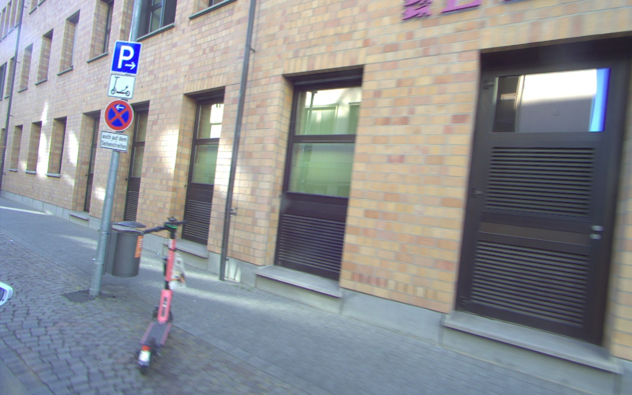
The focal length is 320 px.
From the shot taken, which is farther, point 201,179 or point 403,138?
point 201,179

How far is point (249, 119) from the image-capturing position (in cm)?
586

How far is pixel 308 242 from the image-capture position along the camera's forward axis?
212 inches

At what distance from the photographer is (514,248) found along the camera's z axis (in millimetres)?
3967

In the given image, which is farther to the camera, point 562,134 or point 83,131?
point 83,131

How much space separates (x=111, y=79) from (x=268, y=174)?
8.28 ft

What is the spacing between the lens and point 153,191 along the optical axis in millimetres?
7739

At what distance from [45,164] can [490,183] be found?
1563 cm

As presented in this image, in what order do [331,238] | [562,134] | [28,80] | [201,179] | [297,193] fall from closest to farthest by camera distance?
[562,134] < [331,238] < [297,193] < [201,179] < [28,80]

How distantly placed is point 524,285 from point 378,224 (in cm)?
188

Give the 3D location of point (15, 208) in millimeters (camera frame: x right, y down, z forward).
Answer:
(-11800, 76, 12714)

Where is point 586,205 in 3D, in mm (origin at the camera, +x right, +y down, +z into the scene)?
(3008, -12, 3637)

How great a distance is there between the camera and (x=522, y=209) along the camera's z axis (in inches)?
155

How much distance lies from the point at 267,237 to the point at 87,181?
8.97 metres

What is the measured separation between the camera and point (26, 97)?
15.3 meters

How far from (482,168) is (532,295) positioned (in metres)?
1.58

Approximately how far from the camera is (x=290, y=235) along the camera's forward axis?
5643 millimetres

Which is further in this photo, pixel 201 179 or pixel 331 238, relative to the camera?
pixel 201 179

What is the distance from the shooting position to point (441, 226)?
4.05 m

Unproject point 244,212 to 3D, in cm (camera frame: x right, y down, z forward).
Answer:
(-130, 11, 577)

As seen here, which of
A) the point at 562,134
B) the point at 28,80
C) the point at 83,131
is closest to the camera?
the point at 562,134

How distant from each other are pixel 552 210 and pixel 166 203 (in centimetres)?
711

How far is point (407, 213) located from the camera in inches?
169
